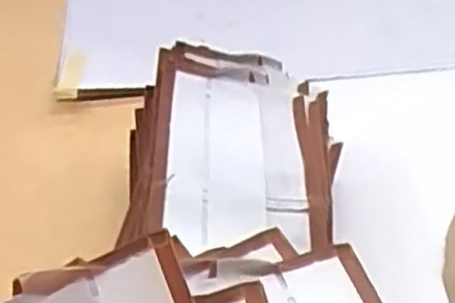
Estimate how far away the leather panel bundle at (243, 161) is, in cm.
51.1
